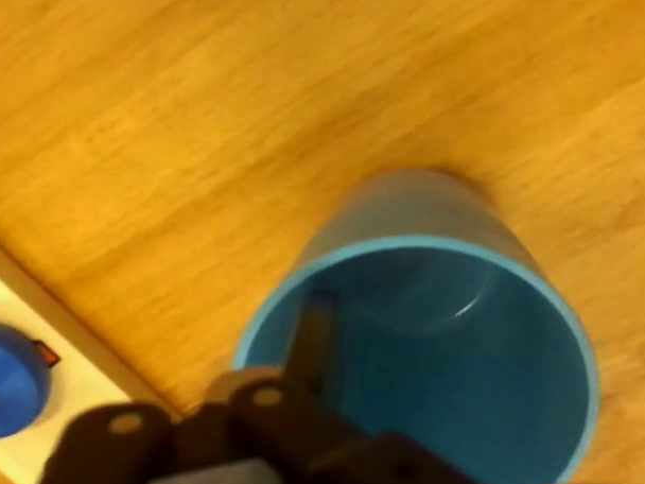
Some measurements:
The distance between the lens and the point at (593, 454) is 0.259 metres.
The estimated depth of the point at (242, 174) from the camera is 0.235 metres.
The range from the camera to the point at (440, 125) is 0.222 metres.
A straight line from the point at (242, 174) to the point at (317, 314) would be 0.101 metres long.
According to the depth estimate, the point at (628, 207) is 0.225 metres from the camera.
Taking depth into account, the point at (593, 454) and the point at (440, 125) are 0.127 metres apart.
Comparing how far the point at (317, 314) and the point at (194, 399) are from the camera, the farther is the point at (194, 399).
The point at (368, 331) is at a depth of 0.243 metres.
